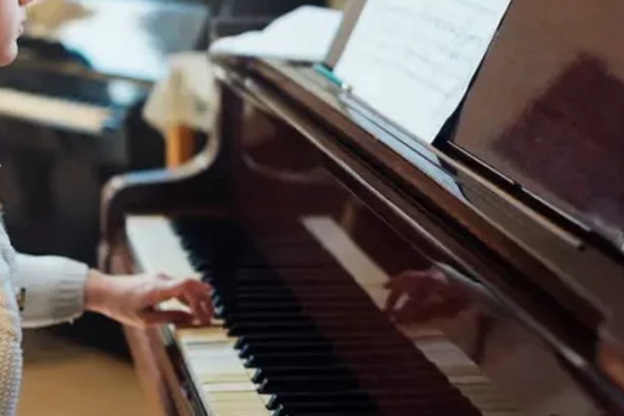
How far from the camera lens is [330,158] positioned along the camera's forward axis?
4.67ft

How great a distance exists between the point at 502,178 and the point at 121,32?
236 centimetres

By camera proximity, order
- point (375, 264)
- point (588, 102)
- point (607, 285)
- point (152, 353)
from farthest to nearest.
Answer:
1. point (152, 353)
2. point (375, 264)
3. point (588, 102)
4. point (607, 285)

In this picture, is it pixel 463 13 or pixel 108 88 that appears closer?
pixel 463 13

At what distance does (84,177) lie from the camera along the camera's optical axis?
3364 millimetres

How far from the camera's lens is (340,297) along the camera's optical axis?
142 cm

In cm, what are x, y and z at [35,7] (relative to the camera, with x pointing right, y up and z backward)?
(-81, 58, -360)

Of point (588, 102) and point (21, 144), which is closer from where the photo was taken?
point (588, 102)

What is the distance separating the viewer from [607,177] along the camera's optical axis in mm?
1025

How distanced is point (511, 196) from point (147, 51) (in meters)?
2.30

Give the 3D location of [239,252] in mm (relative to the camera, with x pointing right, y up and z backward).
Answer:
(-109, -67, -1850)

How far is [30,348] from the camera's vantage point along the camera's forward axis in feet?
12.0

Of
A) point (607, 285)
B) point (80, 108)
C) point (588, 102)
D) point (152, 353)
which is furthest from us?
point (80, 108)

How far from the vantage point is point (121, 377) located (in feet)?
11.5

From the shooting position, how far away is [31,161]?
346 centimetres

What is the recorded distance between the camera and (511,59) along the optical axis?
122 cm

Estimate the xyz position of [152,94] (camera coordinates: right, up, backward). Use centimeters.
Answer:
(-40, 29, -311)

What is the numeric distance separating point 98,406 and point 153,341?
1729 mm

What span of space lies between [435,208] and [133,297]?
0.61m

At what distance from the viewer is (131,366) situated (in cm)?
356

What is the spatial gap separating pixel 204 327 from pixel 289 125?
0.29 metres

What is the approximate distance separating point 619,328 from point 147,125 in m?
2.43

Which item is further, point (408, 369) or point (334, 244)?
point (334, 244)
